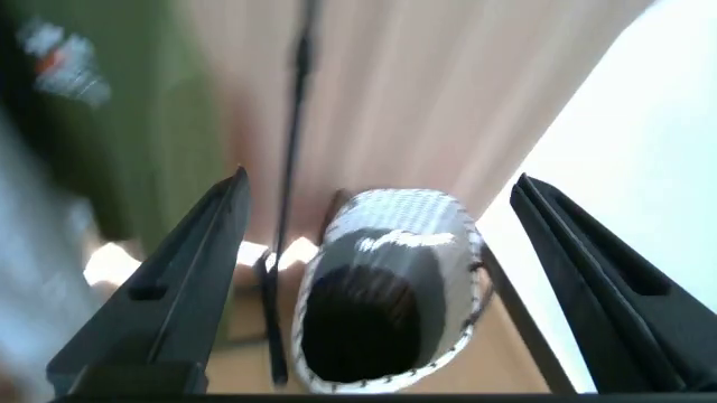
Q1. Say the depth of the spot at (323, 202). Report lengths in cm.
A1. 109.0 cm.

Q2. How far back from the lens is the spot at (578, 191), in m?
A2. 0.993 m.

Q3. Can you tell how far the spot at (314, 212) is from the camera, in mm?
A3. 1100 mm.

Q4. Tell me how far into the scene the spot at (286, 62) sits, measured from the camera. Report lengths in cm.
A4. 68.1 cm.

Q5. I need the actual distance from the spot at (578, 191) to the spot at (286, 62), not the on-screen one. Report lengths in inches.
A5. 33.0 in.

